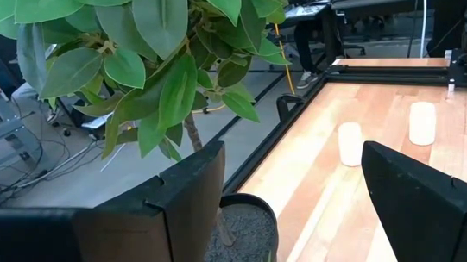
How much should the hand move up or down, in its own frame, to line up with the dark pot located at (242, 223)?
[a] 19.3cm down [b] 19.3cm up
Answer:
a
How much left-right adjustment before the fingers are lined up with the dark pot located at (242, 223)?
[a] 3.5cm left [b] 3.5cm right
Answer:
a
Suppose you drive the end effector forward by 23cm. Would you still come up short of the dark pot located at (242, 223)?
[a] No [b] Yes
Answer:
a
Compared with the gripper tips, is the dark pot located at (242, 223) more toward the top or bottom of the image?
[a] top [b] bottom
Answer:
b
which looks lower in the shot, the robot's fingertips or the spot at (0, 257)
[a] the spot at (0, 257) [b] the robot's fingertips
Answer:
a
